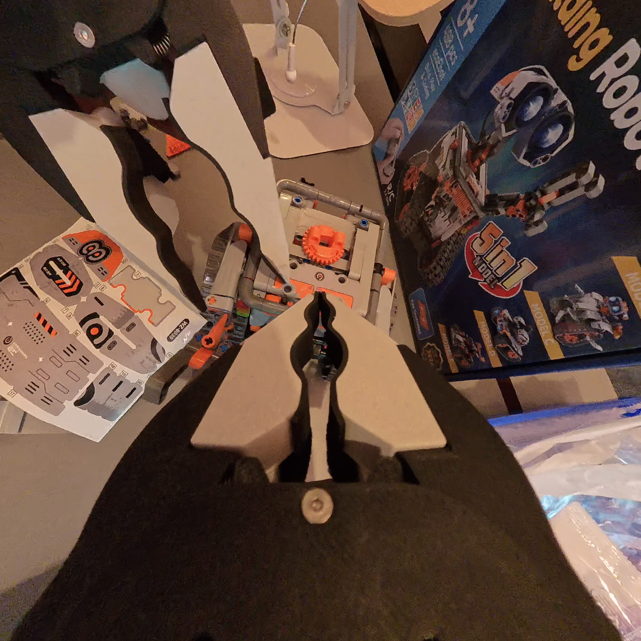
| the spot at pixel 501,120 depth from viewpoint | 199 mm |
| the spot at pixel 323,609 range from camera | 38 mm |
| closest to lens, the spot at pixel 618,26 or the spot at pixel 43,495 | the spot at pixel 618,26 |
